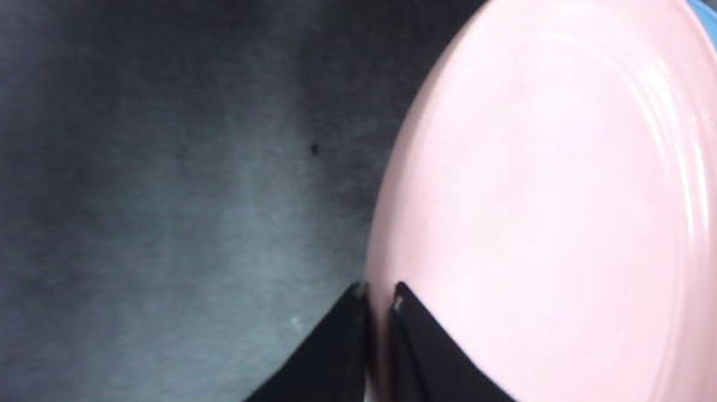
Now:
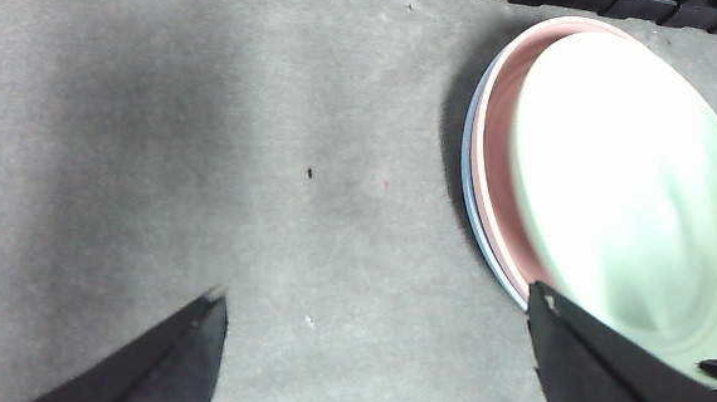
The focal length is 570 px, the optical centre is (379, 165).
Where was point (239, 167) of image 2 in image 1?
[230, 138]
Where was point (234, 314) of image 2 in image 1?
[211, 312]
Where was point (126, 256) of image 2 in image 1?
[85, 239]
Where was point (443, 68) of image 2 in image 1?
hidden
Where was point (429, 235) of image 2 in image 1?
hidden
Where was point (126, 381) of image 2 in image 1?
on the gripper
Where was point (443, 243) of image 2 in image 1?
hidden
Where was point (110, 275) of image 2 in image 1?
[64, 261]
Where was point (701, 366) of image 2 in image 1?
out of view
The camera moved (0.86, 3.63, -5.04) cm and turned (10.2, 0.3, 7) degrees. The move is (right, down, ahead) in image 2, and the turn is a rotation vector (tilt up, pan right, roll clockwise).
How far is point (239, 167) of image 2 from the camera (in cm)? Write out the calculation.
Match in image 1: (230, 138)
Lens distortion: small
With the camera's turn undone = (230, 138) rotated by (-10.2, -0.3, -7) degrees = (229, 259)
Disparity in y = 259 − 167 = 92 px
Pixels from centre = 259 − 165 = 94 px
Depth = (focal length × move down − pixels from centre × move ahead) / disparity = (570 × 3.63 − 94 × (-5.04)) / 92 = (2069.1 − (-473.76)) / 92 = 2542.86 / 92 = 27.6 cm
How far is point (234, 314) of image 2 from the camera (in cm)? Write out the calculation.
Match in image 1: (211, 312)
Lens distortion: small
With the camera's turn undone = (211, 312) rotated by (-10.2, -0.3, -7) degrees = (223, 448)
Disparity in y = 448 − 314 = 134 px
Pixels from centre = 448 − 165 = 283 px
Depth = (focal length × move down − pixels from centre × move ahead) / disparity = (570 × 3.63 − 283 × (-5.04)) / 134 = (2069.1 − (-1426.32)) / 134 = 3495.42 / 134 = 26.1 cm
